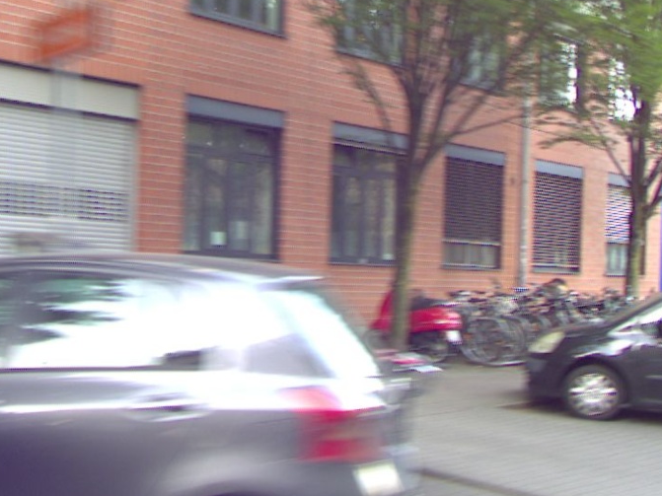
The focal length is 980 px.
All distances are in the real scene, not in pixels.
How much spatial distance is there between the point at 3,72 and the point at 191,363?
10.4 meters

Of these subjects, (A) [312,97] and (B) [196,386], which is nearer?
(B) [196,386]

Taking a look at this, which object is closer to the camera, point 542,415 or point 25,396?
point 25,396

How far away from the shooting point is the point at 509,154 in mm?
22831

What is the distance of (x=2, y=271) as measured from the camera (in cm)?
396

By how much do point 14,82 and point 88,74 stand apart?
50.5 inches

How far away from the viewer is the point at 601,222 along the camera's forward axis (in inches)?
1030

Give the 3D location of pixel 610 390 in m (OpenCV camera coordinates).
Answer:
(2.94, 1.51, 11.45)

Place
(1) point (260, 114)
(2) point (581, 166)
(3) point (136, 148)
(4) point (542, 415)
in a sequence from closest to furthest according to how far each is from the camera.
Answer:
1. (4) point (542, 415)
2. (3) point (136, 148)
3. (1) point (260, 114)
4. (2) point (581, 166)

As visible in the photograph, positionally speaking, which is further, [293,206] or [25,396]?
[293,206]

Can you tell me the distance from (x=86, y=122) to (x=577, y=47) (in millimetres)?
8756

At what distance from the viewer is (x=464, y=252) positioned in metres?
21.7

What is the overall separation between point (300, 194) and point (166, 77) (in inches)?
138

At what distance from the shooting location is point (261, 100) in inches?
658

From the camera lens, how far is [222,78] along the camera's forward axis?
16019 millimetres

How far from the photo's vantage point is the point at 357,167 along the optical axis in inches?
746

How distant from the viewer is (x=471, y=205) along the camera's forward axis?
2193cm

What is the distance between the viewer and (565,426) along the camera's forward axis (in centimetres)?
970

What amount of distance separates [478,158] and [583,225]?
4.82m

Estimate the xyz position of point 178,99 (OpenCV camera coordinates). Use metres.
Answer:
(-2.42, -2.26, 15.27)

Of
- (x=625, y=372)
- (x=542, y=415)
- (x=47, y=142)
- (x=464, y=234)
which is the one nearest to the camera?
(x=542, y=415)

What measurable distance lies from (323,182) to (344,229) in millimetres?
1152

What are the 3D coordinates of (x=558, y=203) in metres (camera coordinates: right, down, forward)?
(5.61, -1.07, 26.75)
